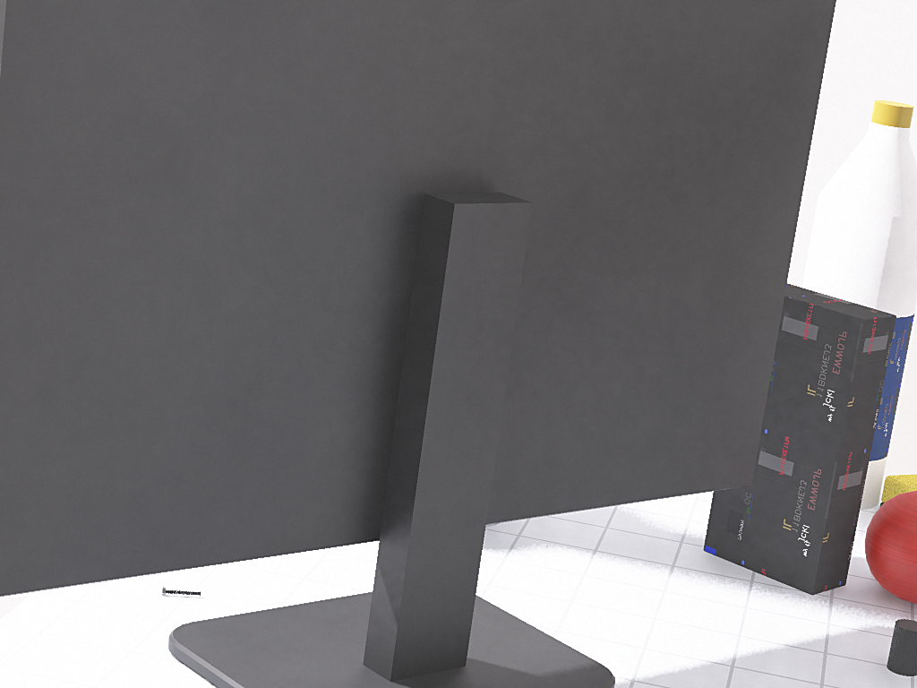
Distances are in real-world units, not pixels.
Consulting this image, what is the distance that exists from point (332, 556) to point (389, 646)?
0.218 m

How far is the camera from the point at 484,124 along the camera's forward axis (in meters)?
1.129

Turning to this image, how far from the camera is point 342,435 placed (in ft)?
3.687

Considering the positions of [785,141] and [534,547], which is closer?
[785,141]

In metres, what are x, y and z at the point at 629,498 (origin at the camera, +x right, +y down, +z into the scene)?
(0.105, 0.095, 1.288)

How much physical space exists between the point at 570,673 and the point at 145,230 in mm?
381

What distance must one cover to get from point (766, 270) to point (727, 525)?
230 mm

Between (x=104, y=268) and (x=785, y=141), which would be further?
(x=785, y=141)

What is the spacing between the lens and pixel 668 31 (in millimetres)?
1200

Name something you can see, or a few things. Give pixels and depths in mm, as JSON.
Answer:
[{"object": "box", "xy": [809, 446], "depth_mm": 1412}]

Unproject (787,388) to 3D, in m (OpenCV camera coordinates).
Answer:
(0.223, 0.030, 1.420)

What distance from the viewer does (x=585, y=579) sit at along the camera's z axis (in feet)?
4.569

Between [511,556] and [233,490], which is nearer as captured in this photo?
[233,490]

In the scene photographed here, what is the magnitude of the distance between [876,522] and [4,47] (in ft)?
2.416

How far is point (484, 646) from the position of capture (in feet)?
4.029

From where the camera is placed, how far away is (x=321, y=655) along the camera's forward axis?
1.182m

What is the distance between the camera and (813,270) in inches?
63.25

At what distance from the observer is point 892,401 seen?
1618mm
